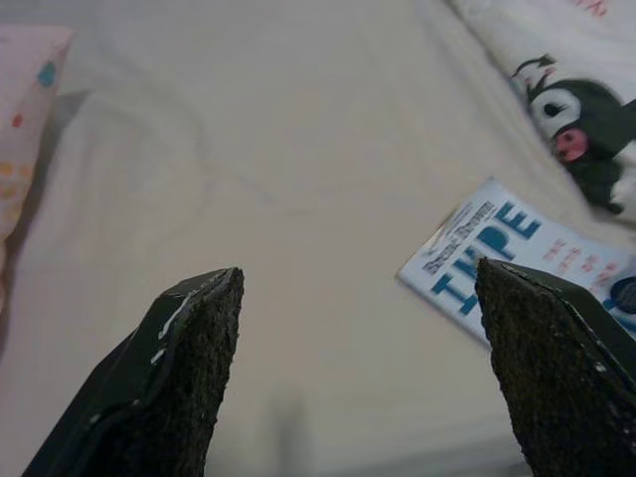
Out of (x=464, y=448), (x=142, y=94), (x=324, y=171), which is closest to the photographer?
(x=464, y=448)

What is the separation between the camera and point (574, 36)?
1.753ft

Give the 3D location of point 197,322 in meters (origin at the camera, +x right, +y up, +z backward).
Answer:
(-0.024, -0.015, -0.076)

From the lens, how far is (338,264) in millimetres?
398

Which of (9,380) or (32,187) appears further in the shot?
(32,187)

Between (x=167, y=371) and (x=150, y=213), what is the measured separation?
407 mm

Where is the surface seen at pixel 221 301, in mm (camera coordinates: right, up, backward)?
(-23, -14, -91)

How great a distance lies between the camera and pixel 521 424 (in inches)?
3.28

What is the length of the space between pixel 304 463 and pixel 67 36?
51.0 centimetres

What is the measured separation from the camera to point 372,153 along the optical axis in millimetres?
484

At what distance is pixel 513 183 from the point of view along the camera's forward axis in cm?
45.9

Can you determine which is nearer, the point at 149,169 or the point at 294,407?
the point at 294,407

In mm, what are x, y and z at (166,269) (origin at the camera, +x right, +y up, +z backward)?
(-155, -28, -396)

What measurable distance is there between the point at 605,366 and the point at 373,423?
290 millimetres

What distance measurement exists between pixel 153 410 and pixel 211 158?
448 millimetres

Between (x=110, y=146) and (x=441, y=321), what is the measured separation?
0.43m

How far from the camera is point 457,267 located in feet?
1.28

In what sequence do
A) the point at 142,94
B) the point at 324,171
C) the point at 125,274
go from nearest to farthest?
the point at 125,274 → the point at 324,171 → the point at 142,94

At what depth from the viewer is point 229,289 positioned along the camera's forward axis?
3.85 inches

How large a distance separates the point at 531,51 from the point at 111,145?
21.75 inches

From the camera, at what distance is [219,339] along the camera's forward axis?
0.09m

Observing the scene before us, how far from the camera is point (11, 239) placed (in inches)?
16.27
